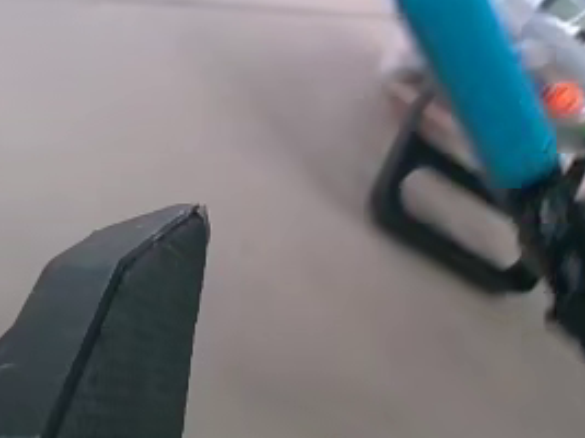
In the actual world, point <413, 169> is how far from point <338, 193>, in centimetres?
2.9 cm
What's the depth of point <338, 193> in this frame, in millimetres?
322 mm
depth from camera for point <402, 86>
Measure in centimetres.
41.8 cm
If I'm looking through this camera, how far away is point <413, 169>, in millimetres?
319 mm
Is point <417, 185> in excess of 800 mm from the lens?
no
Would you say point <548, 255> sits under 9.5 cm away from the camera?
no
